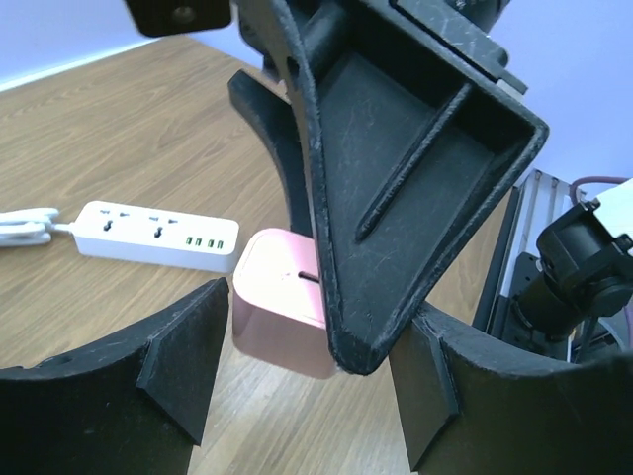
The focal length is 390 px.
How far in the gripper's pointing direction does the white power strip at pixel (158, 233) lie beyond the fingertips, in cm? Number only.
17.5
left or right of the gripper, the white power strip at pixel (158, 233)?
left
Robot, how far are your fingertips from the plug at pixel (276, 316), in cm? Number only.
4.7
